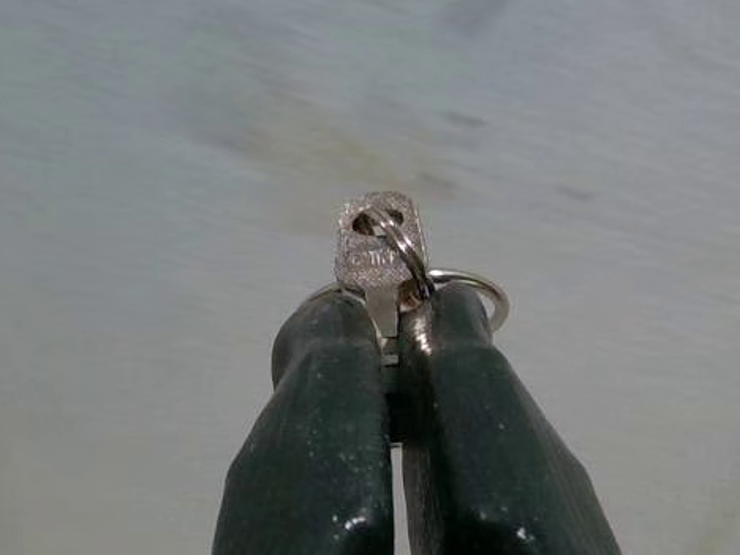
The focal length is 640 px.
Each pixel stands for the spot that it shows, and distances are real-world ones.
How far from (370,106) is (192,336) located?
0.13 m

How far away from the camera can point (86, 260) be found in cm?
28.4

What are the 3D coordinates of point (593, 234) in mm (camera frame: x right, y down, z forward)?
(85, -16, 251)

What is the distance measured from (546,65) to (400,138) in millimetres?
56

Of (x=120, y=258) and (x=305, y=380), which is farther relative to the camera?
(x=120, y=258)

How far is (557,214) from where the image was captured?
25.0 centimetres

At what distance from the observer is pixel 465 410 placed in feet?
0.22

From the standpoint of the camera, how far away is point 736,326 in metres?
0.26

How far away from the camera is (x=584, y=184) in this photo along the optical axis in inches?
9.60

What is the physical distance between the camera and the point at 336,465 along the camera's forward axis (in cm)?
6.0

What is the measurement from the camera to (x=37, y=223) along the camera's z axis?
280mm

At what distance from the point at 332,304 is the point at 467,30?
0.549 feet

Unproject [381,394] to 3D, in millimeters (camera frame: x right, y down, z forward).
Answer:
(1, 13, 72)

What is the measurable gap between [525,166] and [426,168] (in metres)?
0.04

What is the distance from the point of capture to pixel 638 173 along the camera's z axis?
23.9cm

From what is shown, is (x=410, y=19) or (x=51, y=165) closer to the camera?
(x=410, y=19)

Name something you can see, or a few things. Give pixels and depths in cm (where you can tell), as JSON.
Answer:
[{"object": "silver key", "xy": [377, 256], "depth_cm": 10.1}, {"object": "ring", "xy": [502, 305]}]

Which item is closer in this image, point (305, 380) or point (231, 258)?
point (305, 380)
